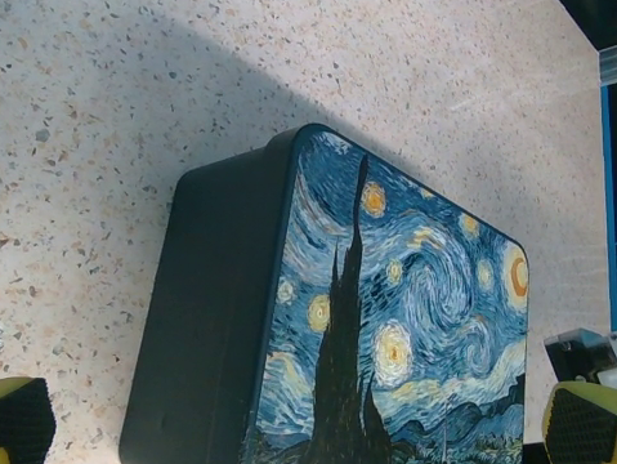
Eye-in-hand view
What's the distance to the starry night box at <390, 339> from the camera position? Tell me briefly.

I'd estimate 17.9 centimetres.

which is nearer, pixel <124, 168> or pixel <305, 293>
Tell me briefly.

Closer: pixel <305, 293>

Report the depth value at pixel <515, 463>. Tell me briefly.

24.0 centimetres, roughly.

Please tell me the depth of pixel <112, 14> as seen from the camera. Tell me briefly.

The camera is 19.3 centimetres from pixel <112, 14>.

